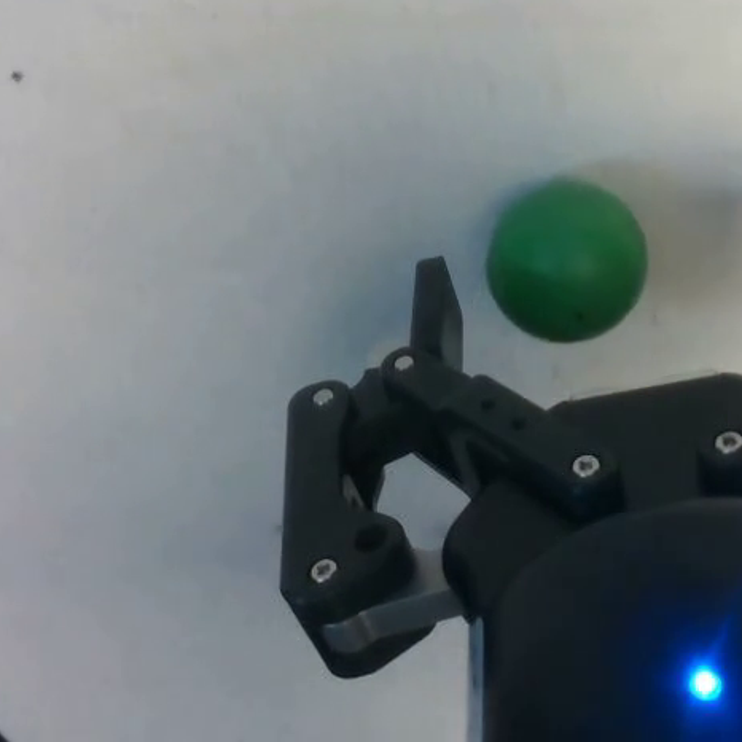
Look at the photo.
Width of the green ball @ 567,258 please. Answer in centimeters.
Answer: About 4.2cm
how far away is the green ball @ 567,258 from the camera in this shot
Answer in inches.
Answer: About 9.5in
